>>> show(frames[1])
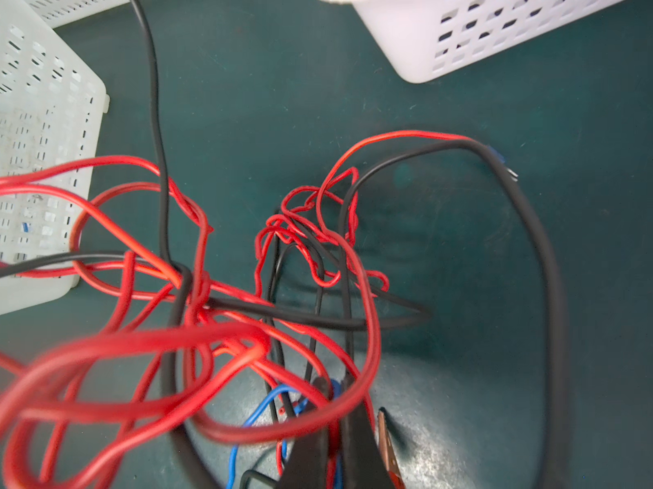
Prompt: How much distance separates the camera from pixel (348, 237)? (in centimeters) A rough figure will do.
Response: Maybe 17 cm.

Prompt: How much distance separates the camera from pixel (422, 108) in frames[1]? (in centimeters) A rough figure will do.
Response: The camera is 17 cm from pixel (422, 108) in frames[1].

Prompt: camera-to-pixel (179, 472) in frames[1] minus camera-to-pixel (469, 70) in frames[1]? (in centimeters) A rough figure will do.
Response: Pixel (179, 472) in frames[1] is farther by 4 cm.

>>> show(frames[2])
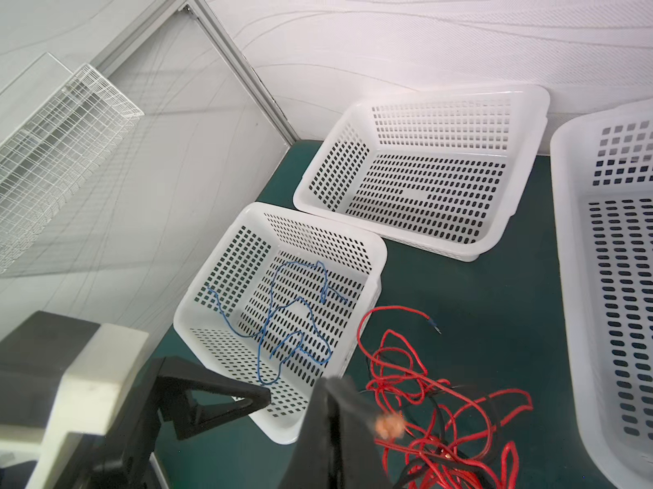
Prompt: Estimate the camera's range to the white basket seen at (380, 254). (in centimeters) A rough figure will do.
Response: 36 cm.

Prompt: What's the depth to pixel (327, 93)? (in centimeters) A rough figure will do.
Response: 60 cm.

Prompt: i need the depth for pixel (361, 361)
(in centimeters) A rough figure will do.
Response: Somewhere near 41 cm.

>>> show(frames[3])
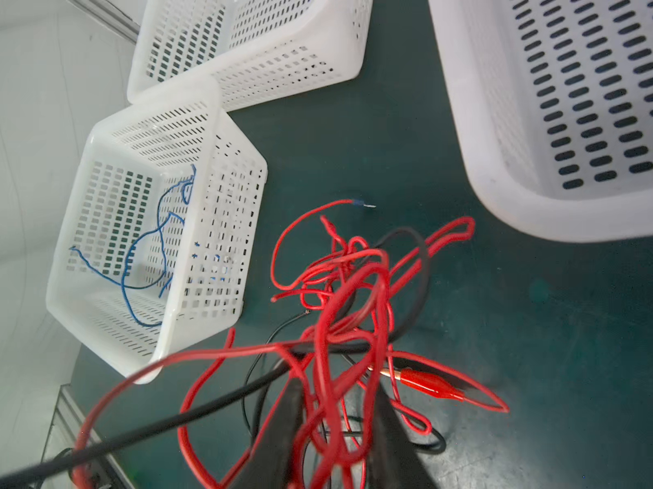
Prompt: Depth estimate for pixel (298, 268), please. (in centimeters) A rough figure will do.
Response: Estimated at 29 cm.

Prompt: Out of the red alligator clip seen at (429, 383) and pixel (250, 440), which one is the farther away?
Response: Probably pixel (250, 440).

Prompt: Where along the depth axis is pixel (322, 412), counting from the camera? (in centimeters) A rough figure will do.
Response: Roughly 8 cm.

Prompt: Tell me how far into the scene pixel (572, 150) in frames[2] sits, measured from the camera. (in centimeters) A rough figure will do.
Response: Its depth is about 32 cm.

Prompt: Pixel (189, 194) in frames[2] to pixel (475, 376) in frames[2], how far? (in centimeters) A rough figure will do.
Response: Around 67 cm.

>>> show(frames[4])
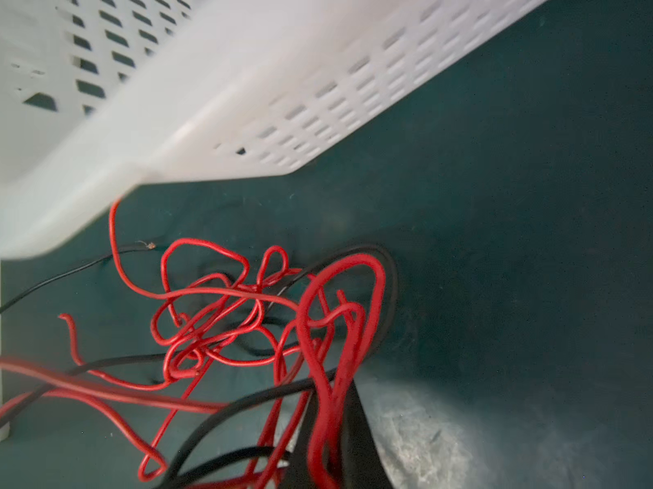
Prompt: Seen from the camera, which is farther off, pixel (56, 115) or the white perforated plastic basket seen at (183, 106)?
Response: That's pixel (56, 115).

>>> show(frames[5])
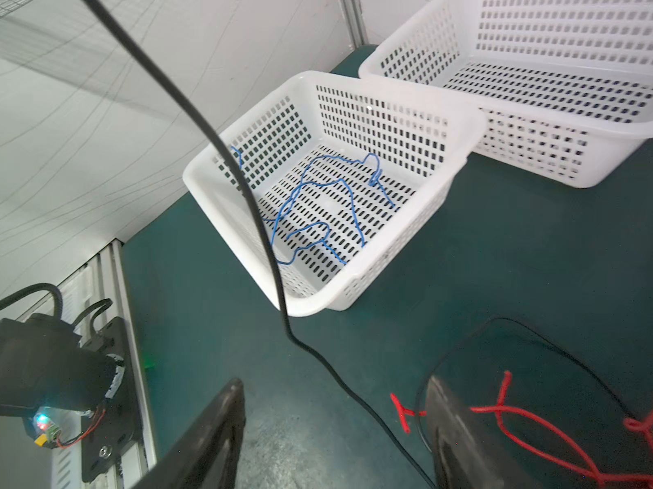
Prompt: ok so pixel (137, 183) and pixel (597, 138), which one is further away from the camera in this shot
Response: Pixel (137, 183), it's more distant.

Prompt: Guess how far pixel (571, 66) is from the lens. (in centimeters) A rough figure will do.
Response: 37 cm from the camera.

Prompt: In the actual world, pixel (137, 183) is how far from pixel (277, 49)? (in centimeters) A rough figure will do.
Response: Best guess: 40 cm.

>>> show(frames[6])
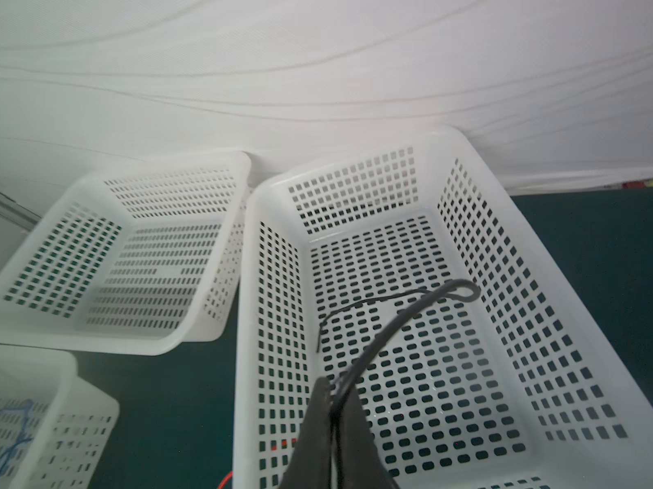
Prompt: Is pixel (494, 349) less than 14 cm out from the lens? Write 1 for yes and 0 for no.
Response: 0

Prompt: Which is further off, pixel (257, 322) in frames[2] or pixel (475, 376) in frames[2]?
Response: Pixel (257, 322) in frames[2] is deeper.

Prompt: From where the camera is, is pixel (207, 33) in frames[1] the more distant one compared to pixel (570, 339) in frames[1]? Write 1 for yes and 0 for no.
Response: 1

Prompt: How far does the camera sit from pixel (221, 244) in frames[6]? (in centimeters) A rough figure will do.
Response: 31 cm from the camera.

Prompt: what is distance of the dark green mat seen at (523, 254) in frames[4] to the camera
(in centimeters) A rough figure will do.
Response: I'd estimate 11 cm.

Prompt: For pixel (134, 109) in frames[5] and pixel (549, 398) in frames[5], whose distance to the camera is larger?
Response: Pixel (134, 109) in frames[5] is further.

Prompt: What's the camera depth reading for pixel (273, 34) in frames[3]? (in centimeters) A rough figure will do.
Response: Looks like 21 cm.

